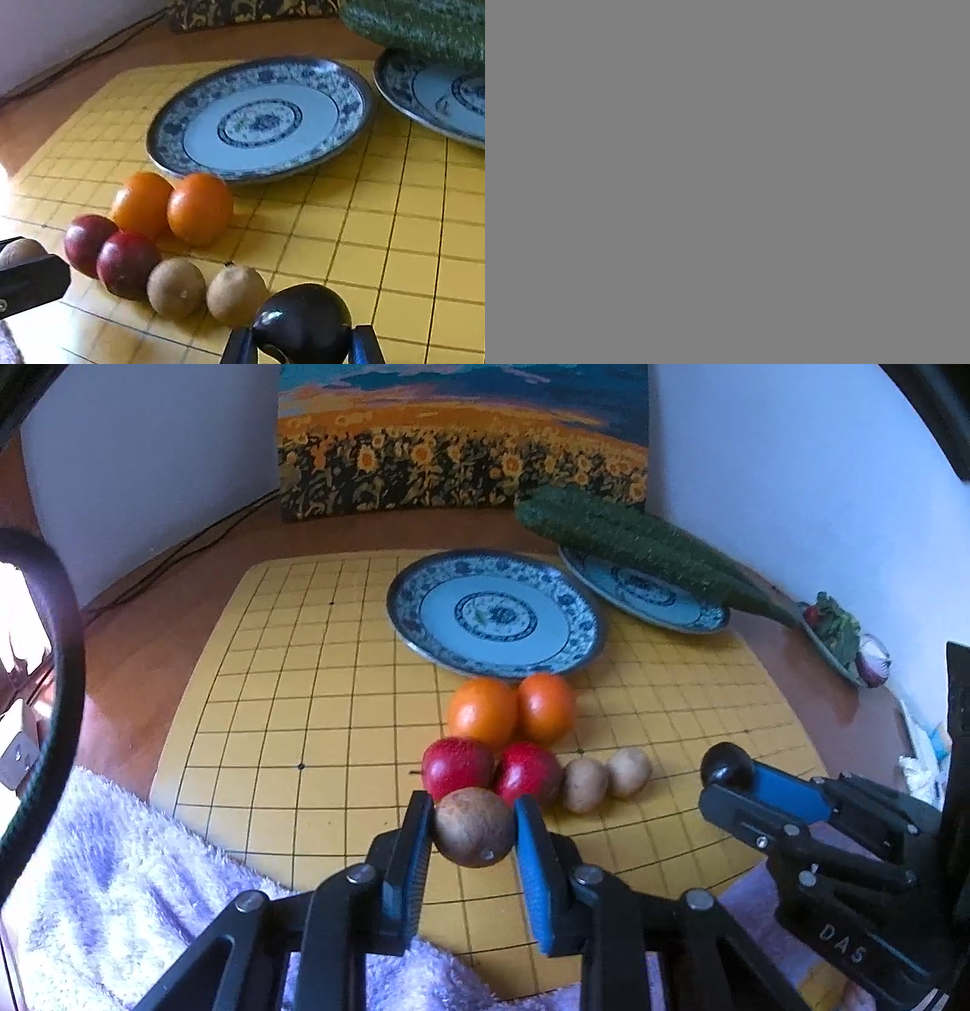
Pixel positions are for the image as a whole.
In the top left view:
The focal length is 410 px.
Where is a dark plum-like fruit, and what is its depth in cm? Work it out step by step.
Location: (302, 339)
Edges: (270, 298), (345, 359)
Span in pixels = √((345 − 270)² + (359 − 298)²) = 97 px
True span ≈ 2.8 cm
Distance from the camera = focal length × true span ÷ span in pixels = 410 × 2.8 ÷ 97 = 11.8 cm
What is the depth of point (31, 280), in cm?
13.0
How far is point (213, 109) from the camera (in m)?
0.280
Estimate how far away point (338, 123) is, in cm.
24.6
